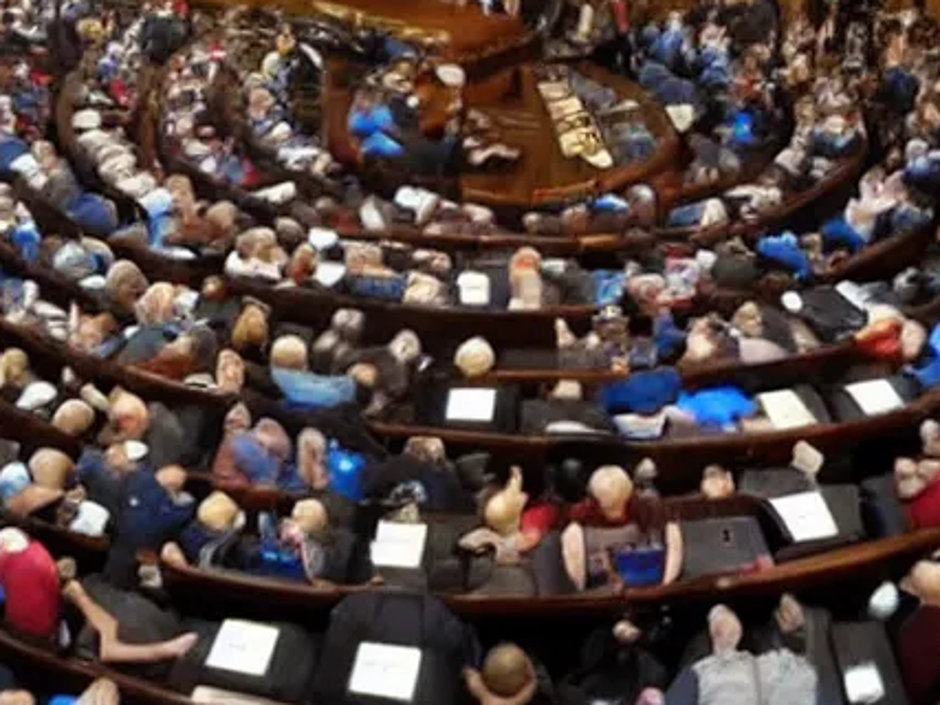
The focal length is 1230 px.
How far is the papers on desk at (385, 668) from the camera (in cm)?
463.3
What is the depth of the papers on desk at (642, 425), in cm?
607.8
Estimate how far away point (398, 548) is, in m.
5.31
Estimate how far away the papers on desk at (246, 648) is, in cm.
488.7
